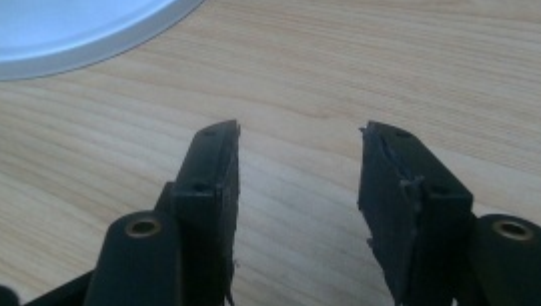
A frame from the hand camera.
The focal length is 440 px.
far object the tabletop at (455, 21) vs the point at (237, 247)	the tabletop at (455, 21)
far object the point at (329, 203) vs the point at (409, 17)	the point at (409, 17)
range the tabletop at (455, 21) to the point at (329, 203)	12 cm
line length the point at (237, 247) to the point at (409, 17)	14 cm
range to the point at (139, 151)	18 cm
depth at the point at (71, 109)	19 cm
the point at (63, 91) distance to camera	20 cm
